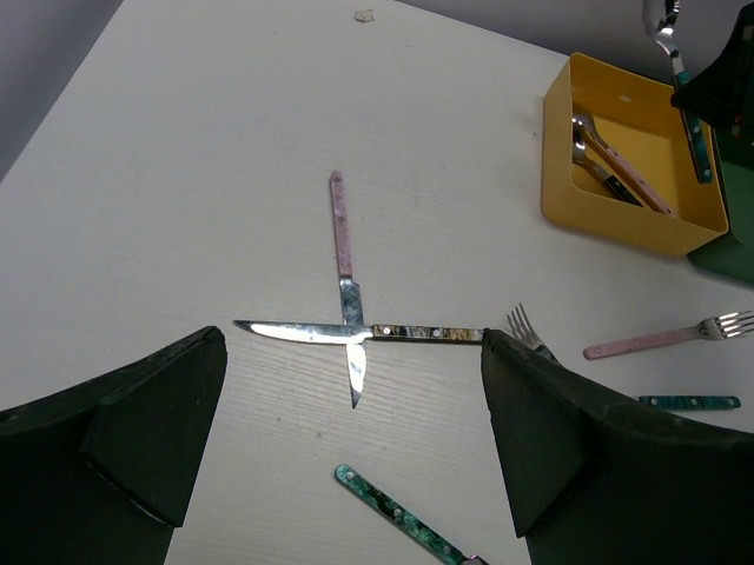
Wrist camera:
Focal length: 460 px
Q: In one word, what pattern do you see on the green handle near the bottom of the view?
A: Marbled
Q: State the distance between the gripper fingertips and the crossed knives located at x=354, y=334.
A: The gap from the gripper tips to the crossed knives located at x=354, y=334 is around 0.261 m.
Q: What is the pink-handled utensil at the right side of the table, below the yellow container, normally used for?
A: It is a fork, used for picking up and eating food.
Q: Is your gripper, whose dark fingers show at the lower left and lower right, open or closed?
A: It is open.
